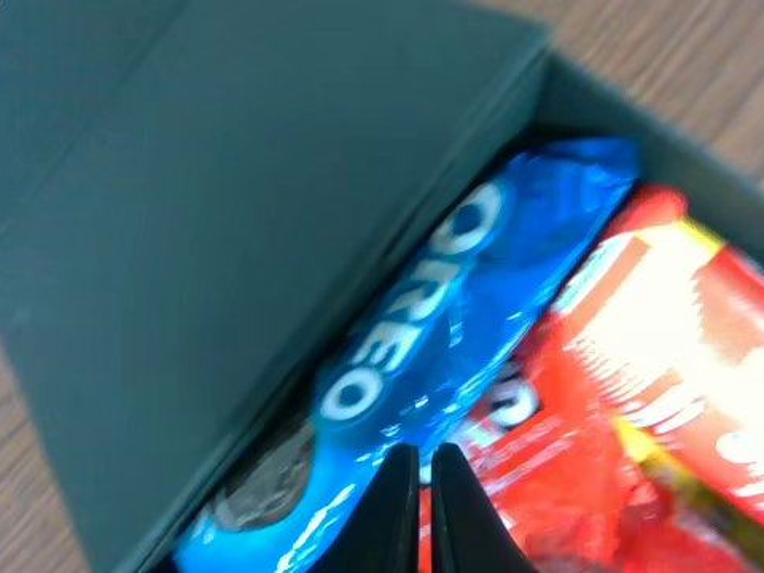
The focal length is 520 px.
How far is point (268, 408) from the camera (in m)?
0.147
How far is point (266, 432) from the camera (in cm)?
14.9
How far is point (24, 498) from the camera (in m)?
0.230
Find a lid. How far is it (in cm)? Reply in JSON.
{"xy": [185, 169], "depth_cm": 19.4}
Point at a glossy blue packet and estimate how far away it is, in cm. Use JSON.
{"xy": [436, 336], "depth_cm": 14.8}
